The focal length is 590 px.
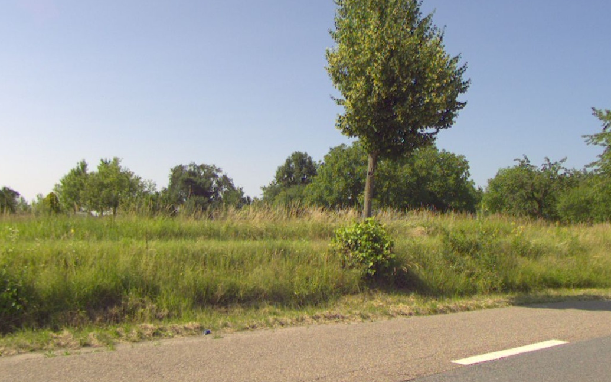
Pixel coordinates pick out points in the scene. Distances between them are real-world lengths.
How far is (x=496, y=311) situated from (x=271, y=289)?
508 cm

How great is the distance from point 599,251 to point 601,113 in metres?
14.8

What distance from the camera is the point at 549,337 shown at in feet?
32.1

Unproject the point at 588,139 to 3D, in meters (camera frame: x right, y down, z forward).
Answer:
(17.00, -2.92, 37.08)

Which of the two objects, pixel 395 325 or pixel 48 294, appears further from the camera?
pixel 395 325

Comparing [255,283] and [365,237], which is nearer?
[255,283]

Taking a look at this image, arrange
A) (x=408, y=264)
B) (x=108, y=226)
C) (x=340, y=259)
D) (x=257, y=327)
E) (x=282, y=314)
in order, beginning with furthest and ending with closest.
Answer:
(x=108, y=226), (x=408, y=264), (x=340, y=259), (x=282, y=314), (x=257, y=327)

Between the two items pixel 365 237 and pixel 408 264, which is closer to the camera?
pixel 365 237

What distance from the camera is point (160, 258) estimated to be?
1176cm

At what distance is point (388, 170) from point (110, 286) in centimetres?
5873

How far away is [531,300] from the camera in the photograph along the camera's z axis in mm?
15581

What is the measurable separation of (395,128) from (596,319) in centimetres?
610

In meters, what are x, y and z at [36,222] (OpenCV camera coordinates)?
(-7.73, 0.87, 16.29)

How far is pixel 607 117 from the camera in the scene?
36.1 meters

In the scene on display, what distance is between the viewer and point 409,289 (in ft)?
50.9

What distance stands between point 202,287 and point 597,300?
11.5 m

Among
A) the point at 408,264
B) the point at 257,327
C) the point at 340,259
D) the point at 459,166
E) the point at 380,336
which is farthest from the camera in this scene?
the point at 459,166

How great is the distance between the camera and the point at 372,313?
12.2 metres

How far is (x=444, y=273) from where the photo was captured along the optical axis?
54.9 ft

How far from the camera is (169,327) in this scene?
9362mm

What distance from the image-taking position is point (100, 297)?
10.4 m

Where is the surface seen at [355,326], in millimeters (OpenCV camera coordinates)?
(872, 2313, 10292)

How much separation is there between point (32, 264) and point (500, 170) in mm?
65369
